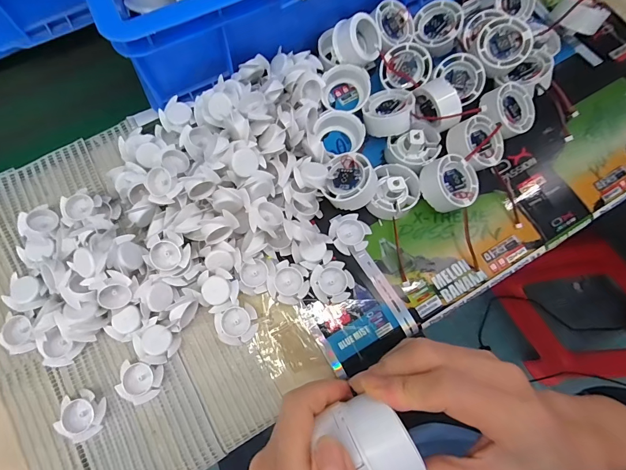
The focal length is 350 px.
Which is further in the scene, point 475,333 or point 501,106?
point 475,333

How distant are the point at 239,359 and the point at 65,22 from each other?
16.93 inches

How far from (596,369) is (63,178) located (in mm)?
1103

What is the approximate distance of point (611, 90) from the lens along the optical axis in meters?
0.44

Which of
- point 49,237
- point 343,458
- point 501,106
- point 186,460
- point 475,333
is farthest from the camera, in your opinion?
point 475,333

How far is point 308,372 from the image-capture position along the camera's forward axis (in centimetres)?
32.8

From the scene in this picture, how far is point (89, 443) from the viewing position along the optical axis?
297 millimetres

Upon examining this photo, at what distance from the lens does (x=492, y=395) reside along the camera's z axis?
177 millimetres

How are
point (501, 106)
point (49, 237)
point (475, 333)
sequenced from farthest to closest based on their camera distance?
point (475, 333) → point (501, 106) → point (49, 237)

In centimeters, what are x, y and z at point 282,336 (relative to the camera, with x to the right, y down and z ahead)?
(-3.0, 9.7, 33.7)

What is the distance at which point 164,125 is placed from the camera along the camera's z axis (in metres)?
0.36

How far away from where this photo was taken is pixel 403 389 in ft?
0.60

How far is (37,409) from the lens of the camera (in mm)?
302

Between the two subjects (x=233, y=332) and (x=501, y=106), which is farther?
(x=501, y=106)

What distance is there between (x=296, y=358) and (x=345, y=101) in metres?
0.29

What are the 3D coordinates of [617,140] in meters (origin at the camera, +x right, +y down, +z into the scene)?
(0.328, -0.103, 0.414)

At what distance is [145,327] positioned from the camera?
0.32 m

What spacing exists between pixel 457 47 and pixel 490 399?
0.40 metres

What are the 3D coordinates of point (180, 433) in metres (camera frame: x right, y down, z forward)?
(-0.119, 0.177, 0.305)

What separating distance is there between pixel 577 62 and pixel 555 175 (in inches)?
7.15

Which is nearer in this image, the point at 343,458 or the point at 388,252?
the point at 343,458

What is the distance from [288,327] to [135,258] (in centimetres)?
15.8

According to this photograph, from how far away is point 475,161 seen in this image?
0.37 metres
